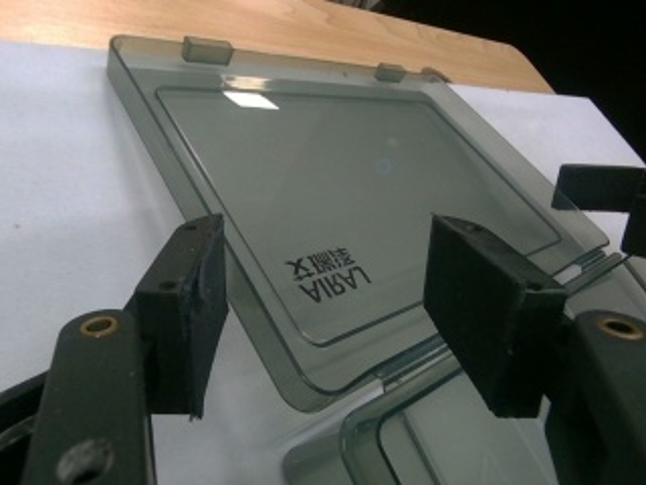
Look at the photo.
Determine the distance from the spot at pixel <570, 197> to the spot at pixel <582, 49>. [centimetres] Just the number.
93.2
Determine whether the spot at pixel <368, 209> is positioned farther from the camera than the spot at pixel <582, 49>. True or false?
False.
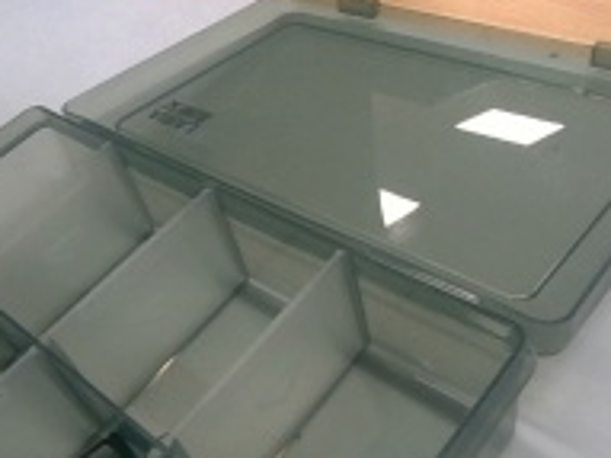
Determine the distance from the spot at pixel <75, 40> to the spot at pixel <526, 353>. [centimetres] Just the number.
31.1
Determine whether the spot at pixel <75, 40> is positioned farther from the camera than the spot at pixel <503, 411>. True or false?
True.
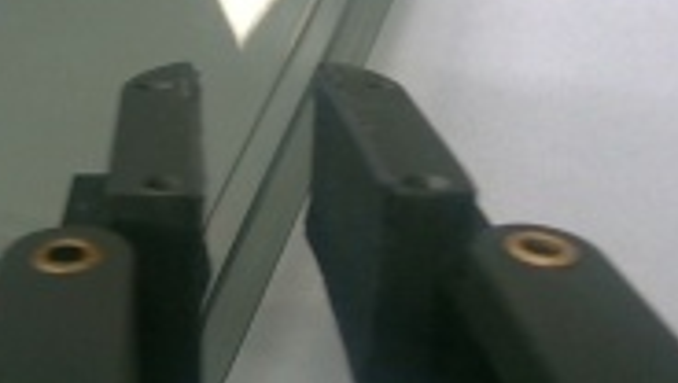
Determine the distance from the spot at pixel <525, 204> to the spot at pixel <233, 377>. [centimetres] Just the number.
5.4
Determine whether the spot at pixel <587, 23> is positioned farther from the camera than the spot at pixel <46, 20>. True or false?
False.
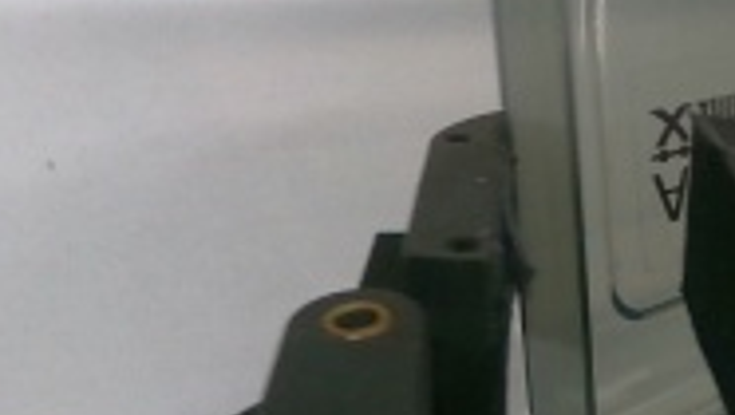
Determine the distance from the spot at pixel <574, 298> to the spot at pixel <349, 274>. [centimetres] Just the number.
4.4
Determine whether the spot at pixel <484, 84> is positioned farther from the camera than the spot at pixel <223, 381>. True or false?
True.
